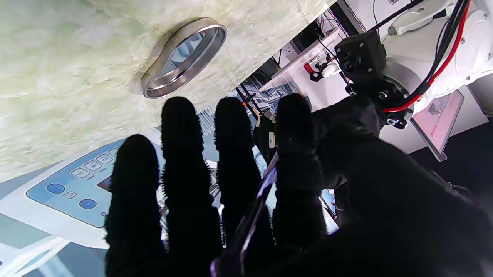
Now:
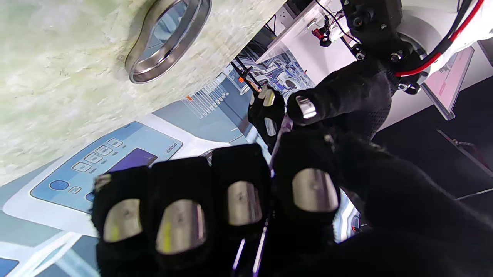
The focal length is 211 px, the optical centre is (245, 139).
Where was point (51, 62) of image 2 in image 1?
[78, 71]
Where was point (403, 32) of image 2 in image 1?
[387, 75]
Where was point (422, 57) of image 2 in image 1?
[405, 96]
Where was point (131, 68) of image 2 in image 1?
[146, 84]
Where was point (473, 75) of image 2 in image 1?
[464, 122]
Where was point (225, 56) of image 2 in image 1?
[232, 81]
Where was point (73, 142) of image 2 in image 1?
[77, 148]
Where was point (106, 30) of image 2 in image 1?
[131, 50]
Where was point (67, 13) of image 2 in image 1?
[103, 32]
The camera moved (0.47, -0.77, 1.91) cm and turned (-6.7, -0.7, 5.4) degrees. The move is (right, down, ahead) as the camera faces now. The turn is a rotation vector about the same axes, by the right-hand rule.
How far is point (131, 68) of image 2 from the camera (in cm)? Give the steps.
In image 1: (146, 84)
Lens distortion: small
Corrected for the turn = (146, 84) rotated by (6.7, 0.7, -5.4) degrees = (140, 67)
Shift in x = 140 - 131 = 9 px, too small to triangulate
Depth ≈ 32.2 cm
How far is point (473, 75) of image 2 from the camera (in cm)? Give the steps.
In image 1: (464, 122)
Lens distortion: too large to triangulate
Depth ≈ 277.8 cm
